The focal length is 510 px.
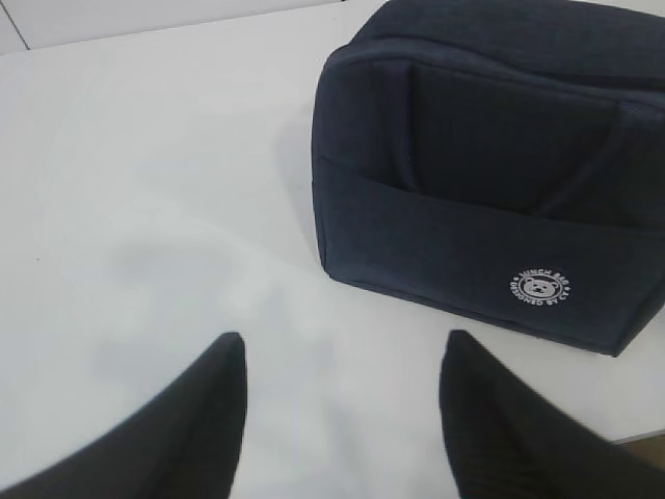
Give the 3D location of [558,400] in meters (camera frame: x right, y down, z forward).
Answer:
(0.149, 0.111, 0.339)

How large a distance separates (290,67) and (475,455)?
542mm

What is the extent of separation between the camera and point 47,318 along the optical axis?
406mm

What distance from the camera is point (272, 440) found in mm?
338

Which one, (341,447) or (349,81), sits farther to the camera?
(341,447)

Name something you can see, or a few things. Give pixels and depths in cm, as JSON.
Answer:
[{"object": "lunch bag", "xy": [488, 167], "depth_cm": 27.3}]

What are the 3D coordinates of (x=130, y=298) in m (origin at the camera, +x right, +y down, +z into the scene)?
(-0.162, 0.053, 0.411)

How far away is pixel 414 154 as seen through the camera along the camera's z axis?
287 millimetres

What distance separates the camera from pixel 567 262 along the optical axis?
0.289m

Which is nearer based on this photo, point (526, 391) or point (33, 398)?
point (526, 391)

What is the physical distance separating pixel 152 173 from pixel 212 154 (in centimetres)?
6.0

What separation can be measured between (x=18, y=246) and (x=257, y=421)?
0.895ft

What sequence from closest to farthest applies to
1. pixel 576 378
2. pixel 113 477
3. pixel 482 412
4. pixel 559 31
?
pixel 113 477 < pixel 482 412 < pixel 559 31 < pixel 576 378

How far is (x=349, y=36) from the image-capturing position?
23.86 inches

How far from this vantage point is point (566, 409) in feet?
1.101

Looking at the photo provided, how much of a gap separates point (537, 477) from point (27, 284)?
45.6 cm

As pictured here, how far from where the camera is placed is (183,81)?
57.8 cm

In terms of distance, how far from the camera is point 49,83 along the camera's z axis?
0.593 meters
